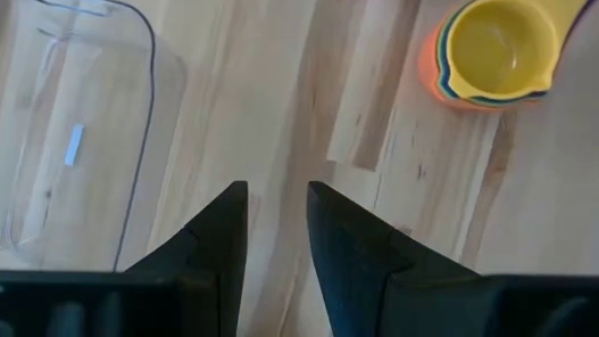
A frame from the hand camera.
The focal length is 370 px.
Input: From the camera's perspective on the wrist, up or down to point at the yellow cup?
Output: up
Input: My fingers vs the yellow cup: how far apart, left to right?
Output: right by 17.9 centimeters
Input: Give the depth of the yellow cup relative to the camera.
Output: 26.5 centimeters
